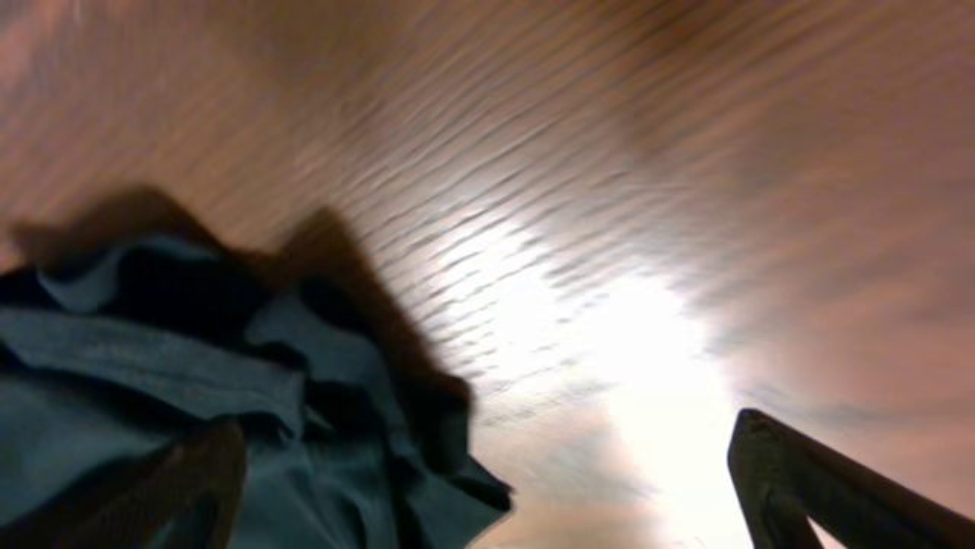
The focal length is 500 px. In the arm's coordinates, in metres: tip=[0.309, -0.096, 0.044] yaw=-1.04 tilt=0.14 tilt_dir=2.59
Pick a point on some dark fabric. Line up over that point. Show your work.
Dark fabric: pixel (154, 345)
Where the gripper would land: (507, 300)
Gap right in the image ≈ -0.110 m
Gap up in the image ≈ -0.018 m
Image right, in the arm's axes = (cos(yaw), sin(yaw)) = (cos(-1.04), sin(-1.04)) = (0.506, -0.862)
Image up, in the arm's axes = (-sin(yaw), cos(yaw)) = (0.862, 0.506)
Move = gap right · image right + gap up · image up = -0.110 · (0.506, -0.862) + (-0.018) · (0.862, 0.506) = (-0.071, 0.086) m
Goal = tip + move = (0.309, -0.096) + (-0.071, 0.086) = (0.238, -0.010) m
Length of the move = √((-0.071)² + 0.086²) = 0.112 m
Already lined up (within 0.02 m)? 0.112 ≥ 0.02, so no
